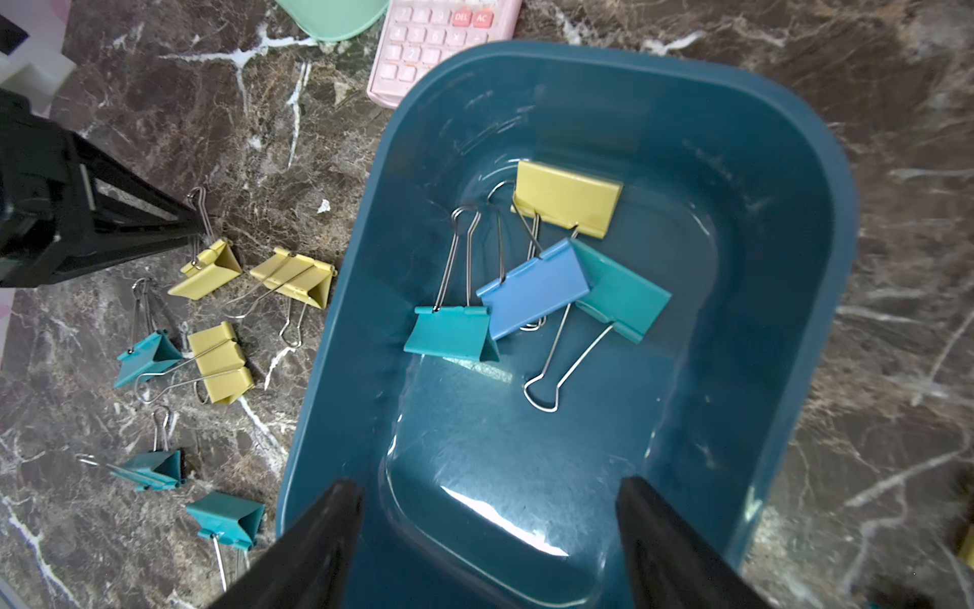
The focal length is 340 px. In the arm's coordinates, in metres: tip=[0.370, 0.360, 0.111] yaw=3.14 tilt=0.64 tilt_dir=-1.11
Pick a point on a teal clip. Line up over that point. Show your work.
Teal clip: at (451, 331)
Going straight down, the gripper lands at: (539, 425)
Error right in the image: about -0.041 m
Error up in the image: about 0.046 m
Image right, in the arm's axes = (cos(yaw), sin(yaw)) = (cos(3.14), sin(3.14)) = (-1.000, 0.002)
Image up, in the arm's axes = (-sin(yaw), cos(yaw)) = (-0.002, -1.000)
Move = error right * image right + error up * image up = -0.041 * (-1.000, 0.002) + 0.046 * (-0.002, -1.000) = (0.041, -0.046) m
Target = tip + move = (0.370, 0.360) + (0.041, -0.046) = (0.411, 0.314) m
Length of the move = sqrt(0.041^2 + (-0.046)^2) = 0.062 m
Lined up already (within 0.02 m)? 0.062 >= 0.02, so no
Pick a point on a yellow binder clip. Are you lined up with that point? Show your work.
Yellow binder clip: at (211, 269)
Going straight down, the gripper lands at: (539, 425)
Error right in the image: about -0.230 m
Error up in the image: about 0.088 m
Image right, in the arm's axes = (cos(yaw), sin(yaw)) = (cos(3.14), sin(3.14)) = (-1.000, 0.002)
Image up, in the arm's axes = (-sin(yaw), cos(yaw)) = (-0.002, -1.000)
Move = error right * image right + error up * image up = -0.230 * (-1.000, 0.002) + 0.088 * (-0.002, -1.000) = (0.230, -0.088) m
Target = tip + move = (0.370, 0.360) + (0.230, -0.088) = (0.600, 0.272) m
Length of the move = sqrt(0.230^2 + (-0.088)^2) = 0.246 m
Lined up (within 0.02 m)? 0.246 >= 0.02, so no
